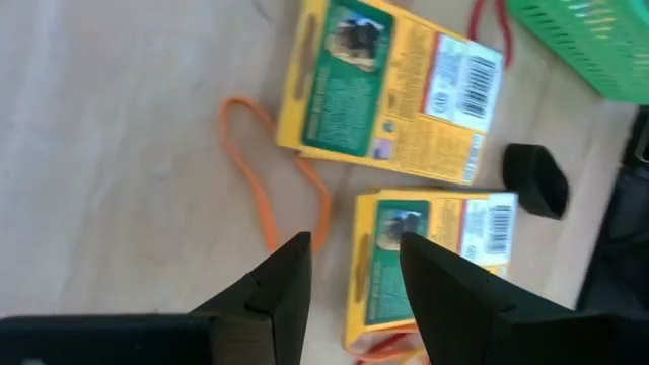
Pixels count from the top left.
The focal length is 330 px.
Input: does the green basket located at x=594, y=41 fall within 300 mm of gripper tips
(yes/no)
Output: yes
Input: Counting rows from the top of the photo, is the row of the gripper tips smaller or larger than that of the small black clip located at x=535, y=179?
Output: larger
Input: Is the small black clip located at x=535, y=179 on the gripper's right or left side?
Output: right
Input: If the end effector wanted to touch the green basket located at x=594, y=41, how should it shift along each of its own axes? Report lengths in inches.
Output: 5.0 to the right / 2.7 up / 3.4 forward
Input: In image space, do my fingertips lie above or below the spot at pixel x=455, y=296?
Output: above
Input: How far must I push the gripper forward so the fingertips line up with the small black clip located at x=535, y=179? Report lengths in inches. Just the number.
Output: 3.4
